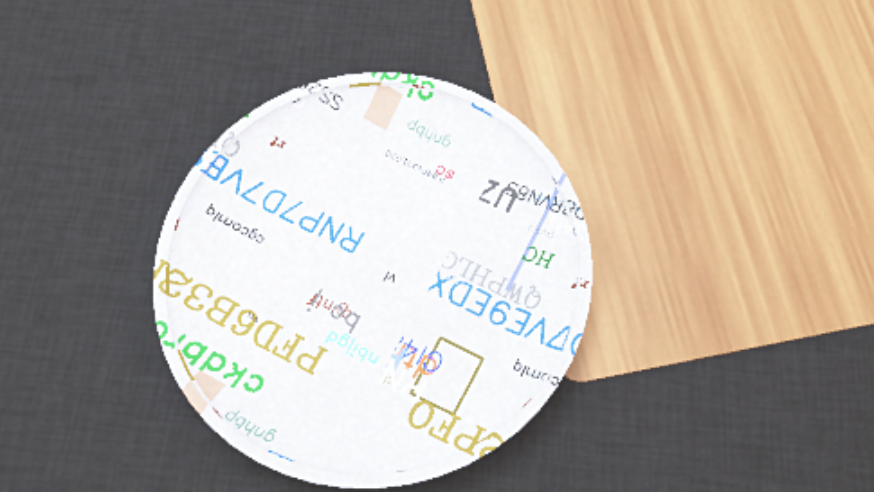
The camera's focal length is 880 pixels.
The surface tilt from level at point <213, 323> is 19°.
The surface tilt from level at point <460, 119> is 24°.
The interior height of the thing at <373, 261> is 0.9 cm.
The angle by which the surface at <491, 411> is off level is 24°.
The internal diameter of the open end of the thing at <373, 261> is 14.5 cm.
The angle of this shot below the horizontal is 70°.
